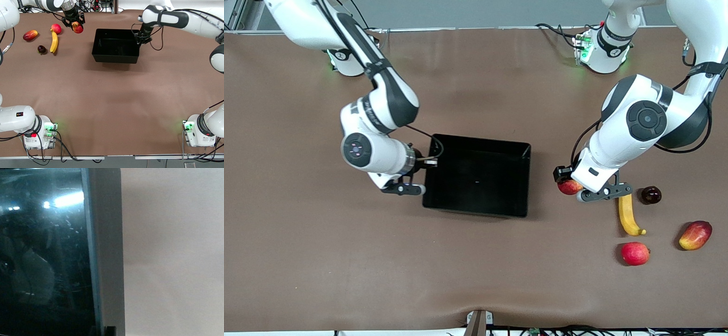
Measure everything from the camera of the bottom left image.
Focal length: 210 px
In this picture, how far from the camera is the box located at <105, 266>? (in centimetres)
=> 13.7
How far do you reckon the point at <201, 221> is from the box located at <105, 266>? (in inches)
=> 6.5
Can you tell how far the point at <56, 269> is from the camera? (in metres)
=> 0.251
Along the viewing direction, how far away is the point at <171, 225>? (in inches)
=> 10.2
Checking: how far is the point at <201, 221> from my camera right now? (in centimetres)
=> 25.0
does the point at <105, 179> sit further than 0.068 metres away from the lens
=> yes
